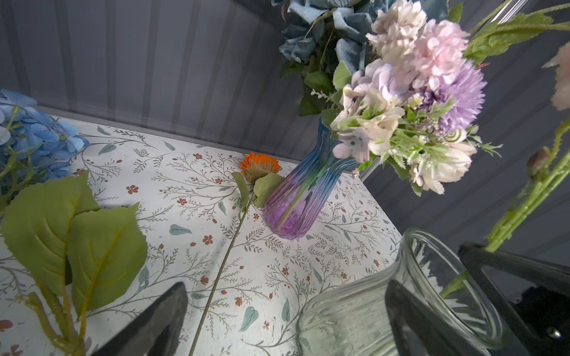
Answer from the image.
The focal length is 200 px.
Q1. How far does the blue-and-purple vase at (296, 200) lie from the point of view of this shot? Give it in mm.
A1. 361

Q2. point (432, 91) further from lens than the orange flower at (259, 165)
A2. no

Q3. Please report the distance between the lens and point (203, 21). Give it in mm.
A3. 360

Q4. Find the distance between point (446, 129) and the camera. Give it in mm.
A4. 170

